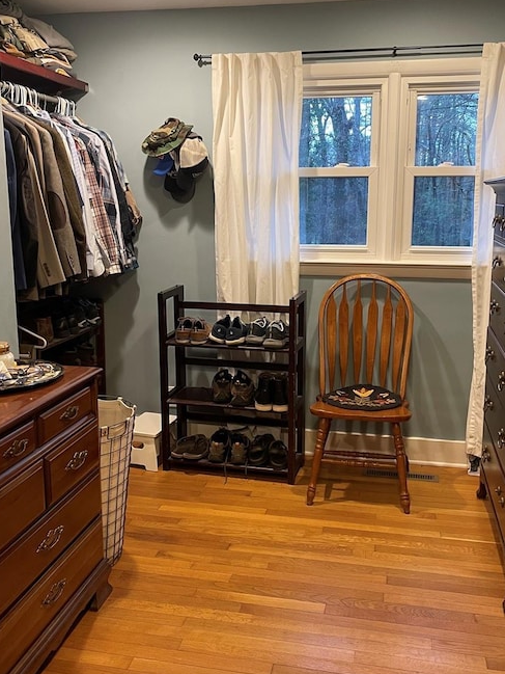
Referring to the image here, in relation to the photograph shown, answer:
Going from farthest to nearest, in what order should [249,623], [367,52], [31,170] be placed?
1. [367,52]
2. [31,170]
3. [249,623]

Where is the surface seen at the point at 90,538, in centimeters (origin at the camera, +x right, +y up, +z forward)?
(-54, -67, 213)

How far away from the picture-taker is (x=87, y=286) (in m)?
3.59

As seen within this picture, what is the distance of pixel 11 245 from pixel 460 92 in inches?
89.0

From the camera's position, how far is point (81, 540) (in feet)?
6.77

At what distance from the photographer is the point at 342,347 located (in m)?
3.26

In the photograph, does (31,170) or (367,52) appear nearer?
(31,170)

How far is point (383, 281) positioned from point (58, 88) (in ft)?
6.50

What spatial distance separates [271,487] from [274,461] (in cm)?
15

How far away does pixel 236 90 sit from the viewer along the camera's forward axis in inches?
123

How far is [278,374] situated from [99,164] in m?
1.39

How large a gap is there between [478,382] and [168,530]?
1688 mm

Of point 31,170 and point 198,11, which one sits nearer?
point 31,170

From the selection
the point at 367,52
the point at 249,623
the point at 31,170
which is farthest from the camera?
the point at 367,52

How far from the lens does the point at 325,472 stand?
3.31 meters

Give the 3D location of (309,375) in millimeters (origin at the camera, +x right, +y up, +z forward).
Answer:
(318, -212, 3436)

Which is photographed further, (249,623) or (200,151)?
(200,151)

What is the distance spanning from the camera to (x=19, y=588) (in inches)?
67.7

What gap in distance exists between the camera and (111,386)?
371 cm

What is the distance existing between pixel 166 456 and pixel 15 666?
1.66 m

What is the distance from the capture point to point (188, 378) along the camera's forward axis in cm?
360

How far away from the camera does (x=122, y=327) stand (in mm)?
3615

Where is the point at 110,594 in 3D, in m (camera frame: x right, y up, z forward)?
(-0.51, -0.93, 2.30)
